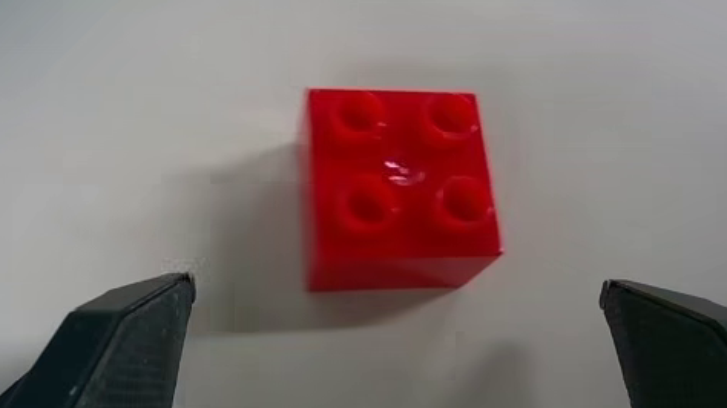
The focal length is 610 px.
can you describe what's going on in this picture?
a glossy red toy brick with four round studs on top sits on a plain, pale surface. two dark gripper fingers poke in from the lower left and lower right corners, spread apart with nothing held between them. the brick casts a soft shadow toward the left and below.
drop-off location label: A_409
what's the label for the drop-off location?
A_409
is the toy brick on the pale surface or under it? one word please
on
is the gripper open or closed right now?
it's open
How far away from the viewer does the red block located at (398, 186) sit? Measure in centimetres.
9.8 cm
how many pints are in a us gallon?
there are 8 pints in a us gallon.
